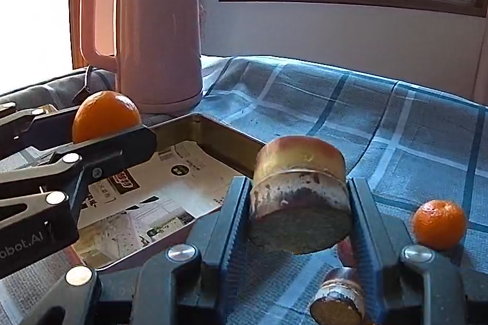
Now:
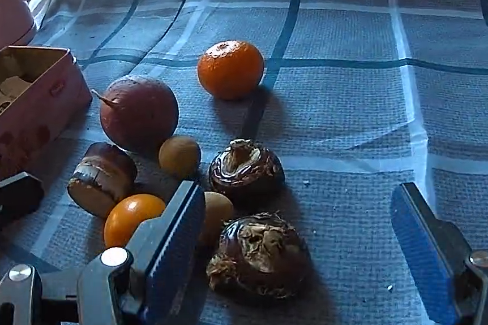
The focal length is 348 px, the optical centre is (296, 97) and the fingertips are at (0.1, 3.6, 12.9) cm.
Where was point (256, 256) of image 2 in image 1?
out of view
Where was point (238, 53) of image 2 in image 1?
[453, 216]
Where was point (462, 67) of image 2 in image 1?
out of view
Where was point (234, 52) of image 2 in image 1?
[451, 214]
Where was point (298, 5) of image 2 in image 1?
[474, 170]
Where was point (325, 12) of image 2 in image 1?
out of view
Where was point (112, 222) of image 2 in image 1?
out of view
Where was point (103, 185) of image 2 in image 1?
[360, 308]
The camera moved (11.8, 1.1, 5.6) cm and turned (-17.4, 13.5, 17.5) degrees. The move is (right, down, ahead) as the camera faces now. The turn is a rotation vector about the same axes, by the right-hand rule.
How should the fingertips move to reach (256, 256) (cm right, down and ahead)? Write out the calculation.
Match in image 1: out of view, so can't triangulate
Depth ~ 12.7 cm
Right of the camera ~ -1.6 cm
Down from the camera ~ 6.3 cm
From the fingertips = (right, down, depth) - fingertips = (-1.6, 6.3, 12.7) - (0.1, 3.6, 12.9) = (-1.7, 2.7, -0.2) cm
Would the fingertips close on that exact spot? no
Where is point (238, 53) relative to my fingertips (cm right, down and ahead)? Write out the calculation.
Match in image 1: (453, 216)
Lens distortion: too large to triangulate
Depth ~ 23.7 cm
Right of the camera = (x - centre x) * depth / focal length = (238 - 296) * 23.7 / 348 = -3.9 cm
Down from the camera = (y - centre y) * depth / focal length = (53 - 97) * 23.7 / 348 = -3.0 cm
From the fingertips = (right, down, depth) - fingertips = (-3.9, -3.0, 23.7) - (0.1, 3.6, 12.9) = (-4.0, -6.6, 10.8) cm
Would the fingertips close on that exact spot? no
